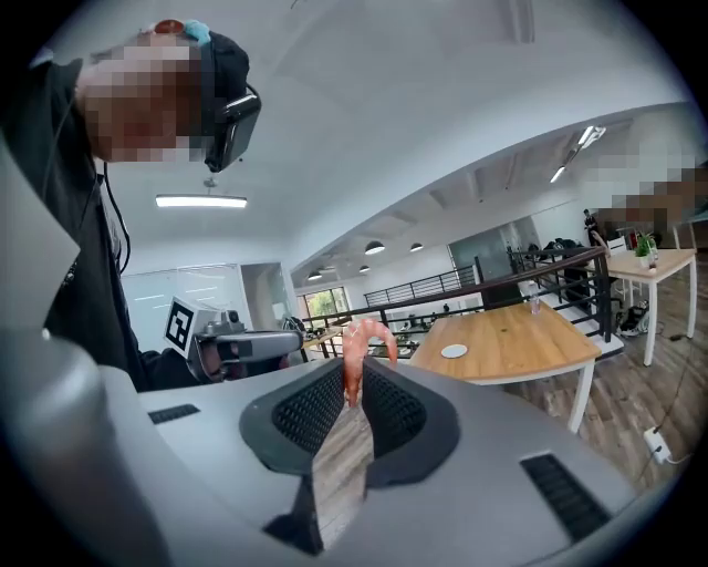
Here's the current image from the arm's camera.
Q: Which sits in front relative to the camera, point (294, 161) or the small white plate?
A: The small white plate
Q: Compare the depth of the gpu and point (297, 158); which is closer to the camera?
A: Not in this picture
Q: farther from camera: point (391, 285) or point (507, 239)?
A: Point (391, 285)
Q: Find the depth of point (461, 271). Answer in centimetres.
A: 555 cm
